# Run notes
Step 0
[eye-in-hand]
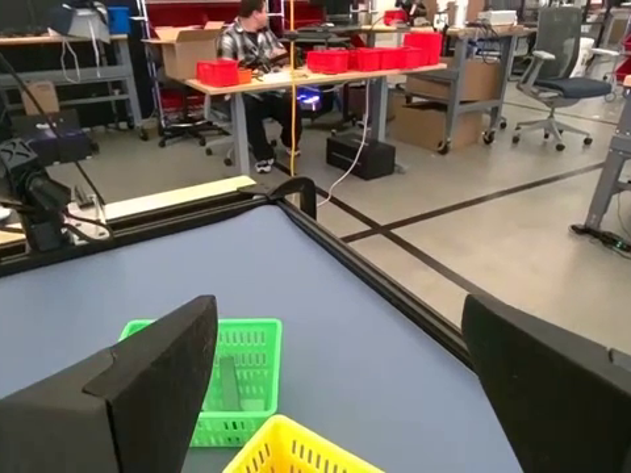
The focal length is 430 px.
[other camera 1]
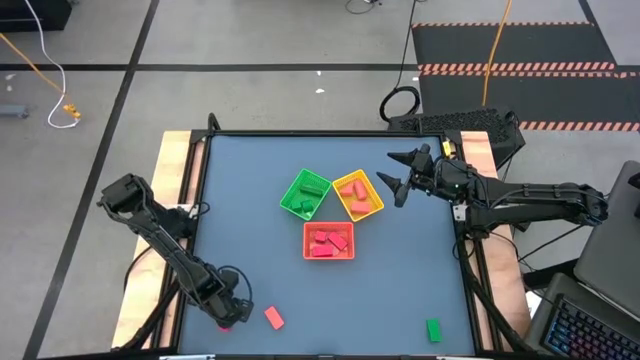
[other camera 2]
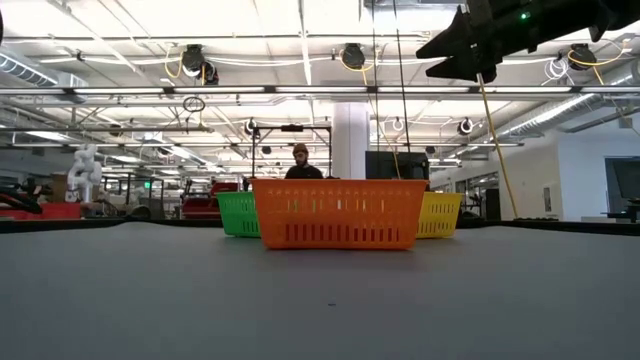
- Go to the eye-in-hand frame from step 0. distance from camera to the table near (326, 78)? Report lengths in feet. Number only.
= 8.4
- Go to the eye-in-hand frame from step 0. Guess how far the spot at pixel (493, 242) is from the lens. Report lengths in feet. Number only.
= 7.5
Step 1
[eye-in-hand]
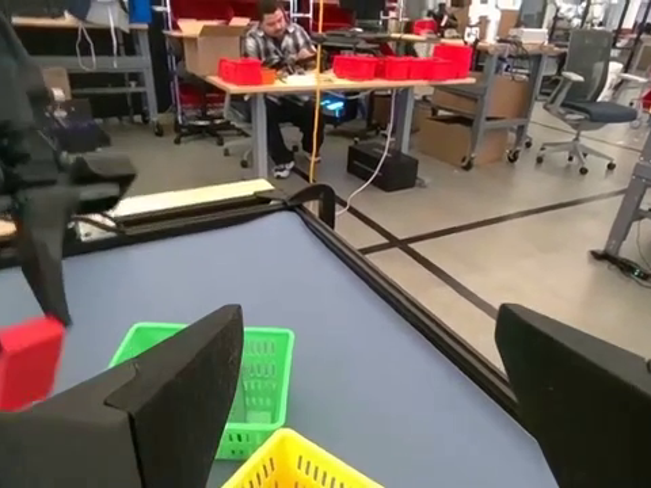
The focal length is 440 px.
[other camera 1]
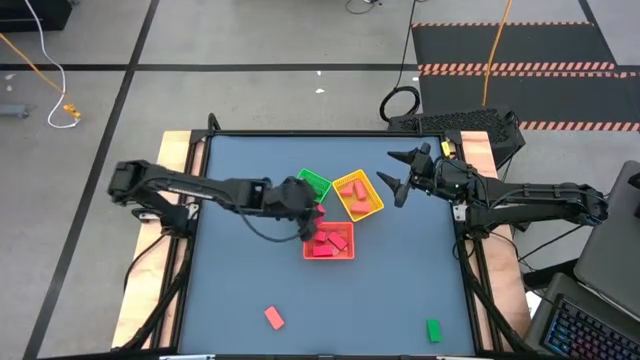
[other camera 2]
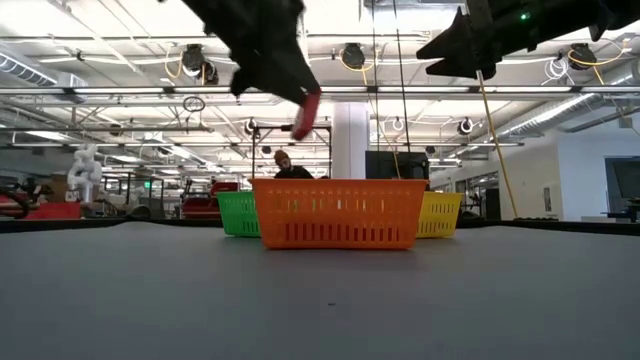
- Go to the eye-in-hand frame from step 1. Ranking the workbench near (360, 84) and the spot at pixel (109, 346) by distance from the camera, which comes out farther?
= workbench near (360, 84)
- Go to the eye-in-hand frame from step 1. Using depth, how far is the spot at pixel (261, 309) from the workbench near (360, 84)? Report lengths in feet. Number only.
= 7.7
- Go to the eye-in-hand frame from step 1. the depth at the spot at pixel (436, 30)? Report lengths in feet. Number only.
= 11.4
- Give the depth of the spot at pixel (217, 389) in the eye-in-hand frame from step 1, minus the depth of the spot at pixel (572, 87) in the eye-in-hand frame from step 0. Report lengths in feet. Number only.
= -10.9
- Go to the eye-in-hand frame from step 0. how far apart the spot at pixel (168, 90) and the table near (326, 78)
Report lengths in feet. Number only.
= 5.6
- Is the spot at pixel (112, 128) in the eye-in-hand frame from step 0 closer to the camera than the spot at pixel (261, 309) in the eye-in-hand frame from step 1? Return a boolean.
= false
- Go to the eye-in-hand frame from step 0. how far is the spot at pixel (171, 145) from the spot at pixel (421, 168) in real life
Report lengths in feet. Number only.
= 6.9
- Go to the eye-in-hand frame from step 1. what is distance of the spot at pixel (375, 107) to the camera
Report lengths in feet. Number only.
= 12.3
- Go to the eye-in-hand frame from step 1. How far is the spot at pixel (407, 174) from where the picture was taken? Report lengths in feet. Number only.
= 10.1
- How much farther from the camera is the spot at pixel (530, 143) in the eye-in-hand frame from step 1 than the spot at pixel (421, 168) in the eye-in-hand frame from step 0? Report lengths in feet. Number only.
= 2.8
